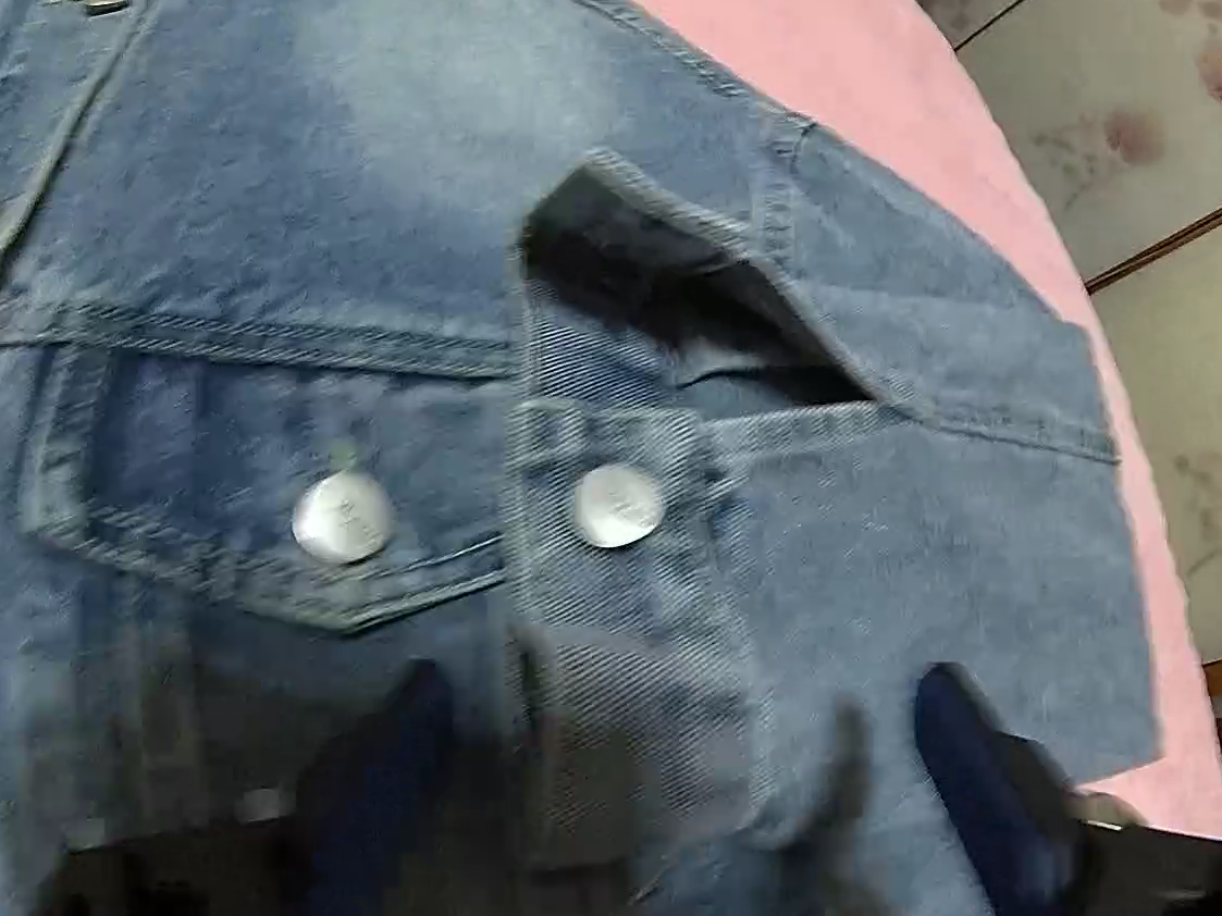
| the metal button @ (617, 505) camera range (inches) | 4.9 |
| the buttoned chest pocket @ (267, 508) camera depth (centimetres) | 9.1 |
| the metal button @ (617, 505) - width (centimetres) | 1.8 |
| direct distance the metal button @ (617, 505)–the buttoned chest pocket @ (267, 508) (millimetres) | 63 |
